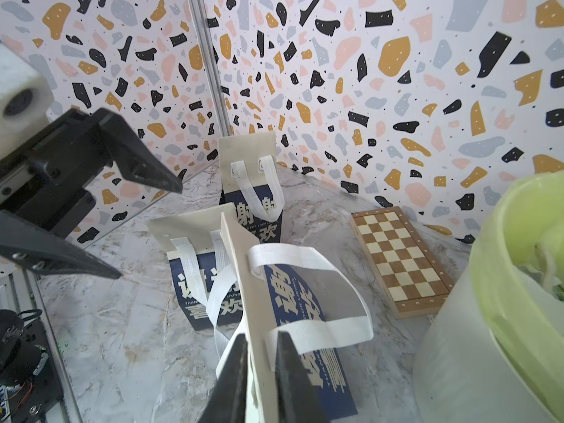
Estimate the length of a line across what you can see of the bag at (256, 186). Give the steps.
Physical span ≈ 11.6 cm
Opposite edges: (222, 187), (280, 186)
Apparent span = √((280 - 222)² + (187 - 186)²) = 58 px
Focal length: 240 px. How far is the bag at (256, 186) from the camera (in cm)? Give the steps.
Depth = focal length · physical span / apparent span = 240 · 11.6 / 58 = 48.0 cm
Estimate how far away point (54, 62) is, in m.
0.557
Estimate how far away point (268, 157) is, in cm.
46.4
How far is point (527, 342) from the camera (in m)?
0.165
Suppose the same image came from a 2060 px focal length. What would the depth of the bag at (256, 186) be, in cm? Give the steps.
Depth = focal length · physical span / apparent span = 2060 · 11.6 / 58 = 412.0 cm
